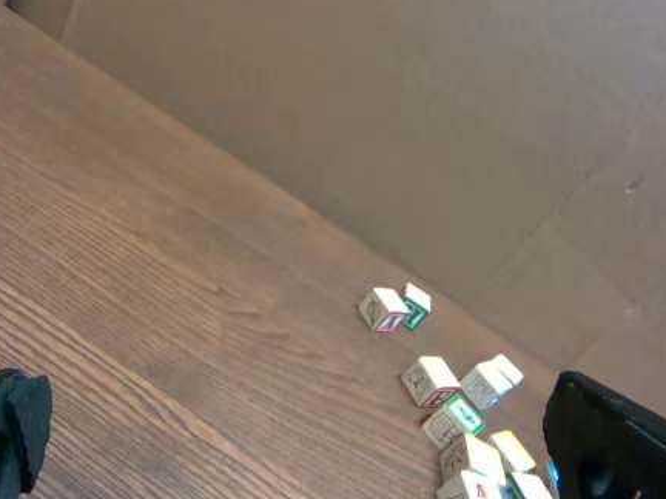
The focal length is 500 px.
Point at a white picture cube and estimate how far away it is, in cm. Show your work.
Position in the image: (470, 455)
Endpoints: (440, 455), (501, 462)
Apparent size = √((501 - 440)² + (462 - 455)²) = 61 px
Actual size ≈ 4.2 cm
Depth = focal length · actual size / apparent size = 500 · 4.2 / 61 = 34.4 cm
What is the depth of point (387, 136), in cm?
59.8
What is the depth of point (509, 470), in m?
0.358
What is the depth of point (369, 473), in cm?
32.8
